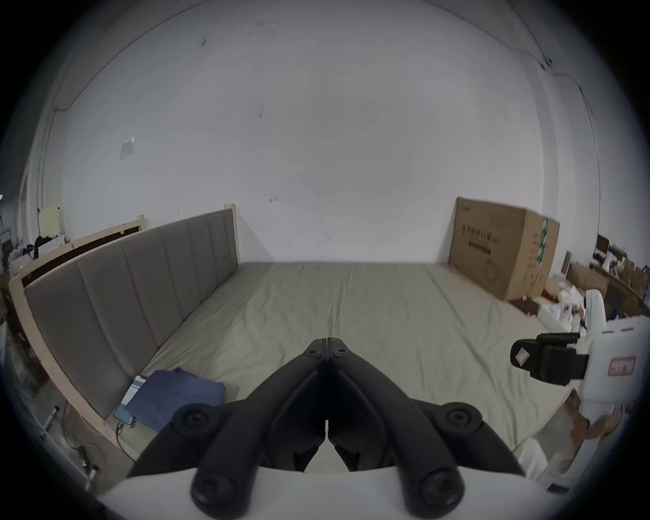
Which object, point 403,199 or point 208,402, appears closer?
point 208,402

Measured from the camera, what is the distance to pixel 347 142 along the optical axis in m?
1.014

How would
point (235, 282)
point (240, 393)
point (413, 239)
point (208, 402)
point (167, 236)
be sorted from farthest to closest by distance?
point (413, 239)
point (235, 282)
point (167, 236)
point (240, 393)
point (208, 402)

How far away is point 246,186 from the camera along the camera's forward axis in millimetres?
1084

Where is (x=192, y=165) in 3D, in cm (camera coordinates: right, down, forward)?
(-90.5, -65.2, 100.4)

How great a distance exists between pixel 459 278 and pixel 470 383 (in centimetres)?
82.7

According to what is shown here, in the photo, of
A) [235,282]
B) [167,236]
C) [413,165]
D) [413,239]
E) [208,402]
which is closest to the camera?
[208,402]

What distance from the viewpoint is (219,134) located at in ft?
3.123

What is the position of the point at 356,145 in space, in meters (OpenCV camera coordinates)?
(0.187, -0.699, 1.022)

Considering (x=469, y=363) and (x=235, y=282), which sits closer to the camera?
(x=469, y=363)

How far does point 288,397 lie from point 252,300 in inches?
30.58

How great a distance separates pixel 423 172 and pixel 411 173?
0.301ft

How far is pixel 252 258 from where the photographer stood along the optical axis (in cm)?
123.8

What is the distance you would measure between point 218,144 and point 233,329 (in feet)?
3.716

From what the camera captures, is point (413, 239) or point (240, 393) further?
point (413, 239)

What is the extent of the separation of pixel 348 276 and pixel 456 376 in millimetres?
722

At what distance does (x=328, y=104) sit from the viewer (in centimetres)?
92.3

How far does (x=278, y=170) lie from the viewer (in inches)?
41.84

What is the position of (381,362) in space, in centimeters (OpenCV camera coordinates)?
(15.5, 28.3, 47.6)

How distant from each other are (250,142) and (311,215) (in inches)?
24.27

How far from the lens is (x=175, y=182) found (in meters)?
1.029

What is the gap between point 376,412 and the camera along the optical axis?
0.052 meters

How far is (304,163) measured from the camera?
1.053m
